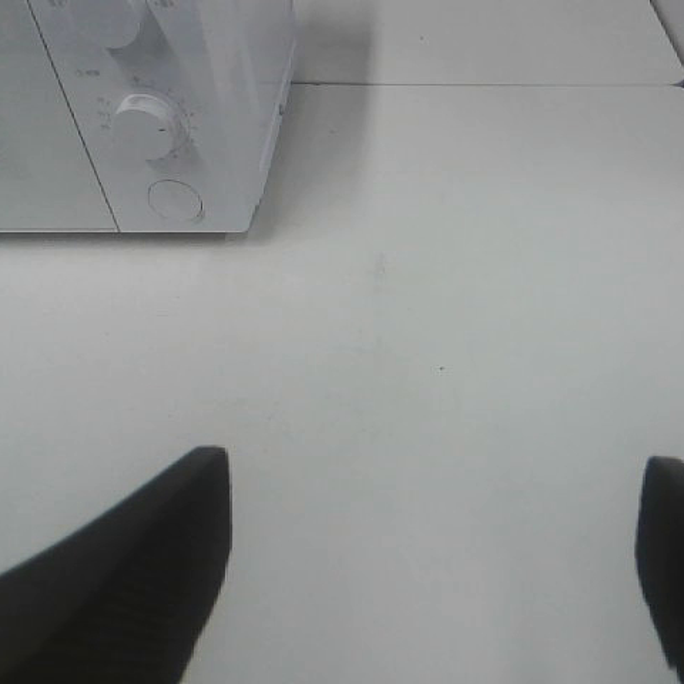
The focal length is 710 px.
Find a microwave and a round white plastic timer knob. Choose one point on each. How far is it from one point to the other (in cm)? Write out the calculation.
Microwave: at (136, 110), depth ≈ 42.0 cm
Round white plastic timer knob: at (110, 24), depth ≈ 38.3 cm
Gap in the image plane ≈ 3.5 cm
Depth gap = 42.0 - 38.3 = 3.7 cm
Straight-line distance = √(gap in the image plane² + depth gap²) = √(3.5² + 3.7²) = 5.1 cm
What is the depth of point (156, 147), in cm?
43.9
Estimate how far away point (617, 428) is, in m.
0.417
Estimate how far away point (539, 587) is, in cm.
35.1
